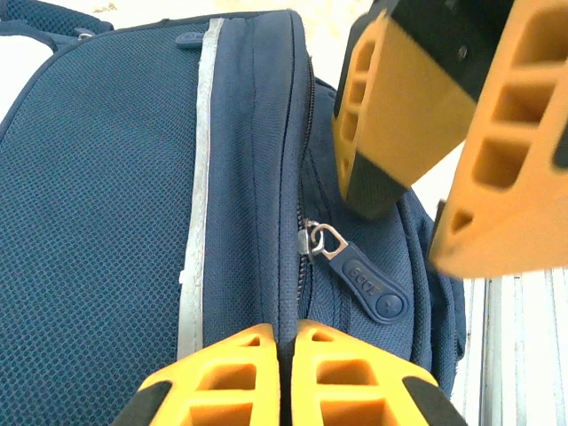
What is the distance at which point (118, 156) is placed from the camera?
146mm

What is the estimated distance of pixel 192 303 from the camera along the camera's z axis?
0.111m

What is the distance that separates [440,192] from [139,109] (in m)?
0.281

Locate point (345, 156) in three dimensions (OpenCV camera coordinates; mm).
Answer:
(24, -20, 126)

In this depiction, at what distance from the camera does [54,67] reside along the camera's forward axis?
17.1 cm

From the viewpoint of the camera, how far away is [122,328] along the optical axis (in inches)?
4.28

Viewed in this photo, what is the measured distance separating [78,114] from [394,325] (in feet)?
0.527

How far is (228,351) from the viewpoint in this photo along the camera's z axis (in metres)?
0.074

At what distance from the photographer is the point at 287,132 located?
0.107 metres

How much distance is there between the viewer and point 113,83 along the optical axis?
0.542ft

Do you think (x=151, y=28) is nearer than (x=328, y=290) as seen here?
No

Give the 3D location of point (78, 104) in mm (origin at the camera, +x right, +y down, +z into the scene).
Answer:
(-94, -50, 160)

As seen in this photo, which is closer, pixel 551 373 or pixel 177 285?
pixel 177 285

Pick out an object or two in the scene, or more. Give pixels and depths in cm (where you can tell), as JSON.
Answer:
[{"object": "student bag", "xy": [98, 221], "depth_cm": 12.9}, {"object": "shiny metal zip slider", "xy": [312, 240]}]

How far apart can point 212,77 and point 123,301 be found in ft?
0.327

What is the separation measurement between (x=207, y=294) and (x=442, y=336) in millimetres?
96

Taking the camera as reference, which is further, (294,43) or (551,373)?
(551,373)

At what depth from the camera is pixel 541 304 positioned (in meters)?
0.287
